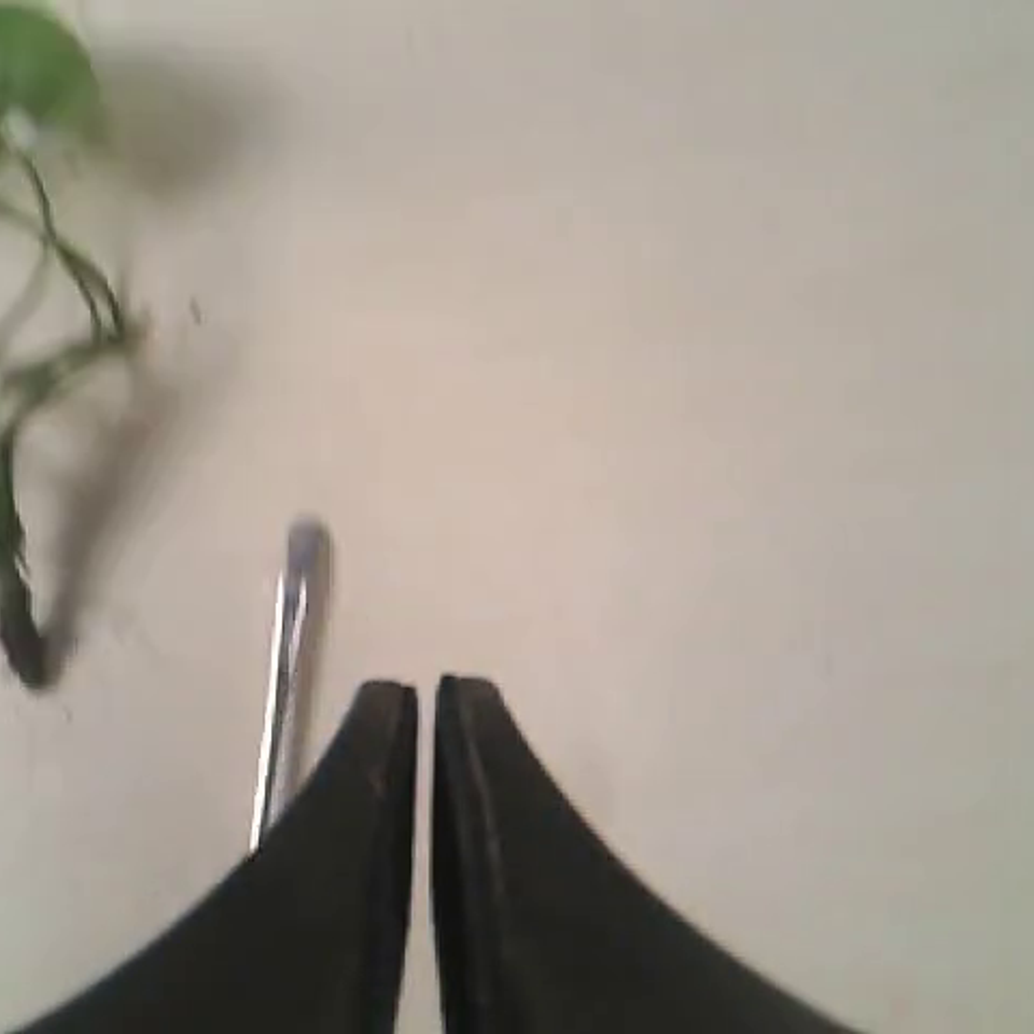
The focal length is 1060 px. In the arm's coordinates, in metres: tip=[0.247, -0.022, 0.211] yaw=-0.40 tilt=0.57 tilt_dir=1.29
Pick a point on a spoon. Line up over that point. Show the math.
Spoon: at (285, 679)
Where the gripper would land: (468, 720)
Offset right in the image: about -0.060 m
Offset up in the image: about 0.013 m
Image right, in the arm's axes = (cos(yaw), sin(yaw)) = (cos(-0.40), sin(-0.40)) = (0.921, -0.389)
Image up, in the arm's axes = (-sin(yaw), cos(yaw)) = (0.389, 0.921)
Move = offset right * image right + offset up * image up = -0.060 * (0.921, -0.389) + 0.013 * (0.389, 0.921) = (-0.050, 0.035) m
Target = tip + move = (0.247, -0.022) + (-0.050, 0.035) = (0.197, 0.013) m
Distance to move = sqrt((-0.050)^2 + 0.035^2) = 0.061 m
Lined up already (within 0.02 m)? 0.061 >= 0.02, so no
